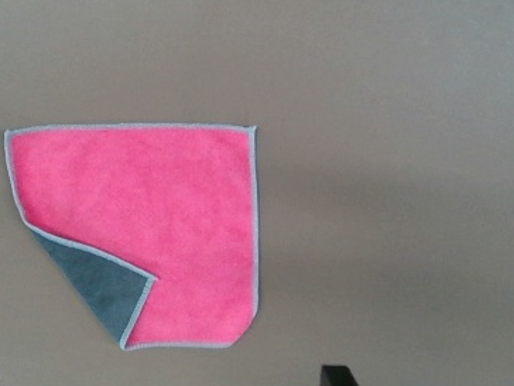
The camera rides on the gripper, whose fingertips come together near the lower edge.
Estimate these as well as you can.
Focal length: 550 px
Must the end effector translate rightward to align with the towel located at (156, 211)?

no

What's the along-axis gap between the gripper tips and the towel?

0.380 m

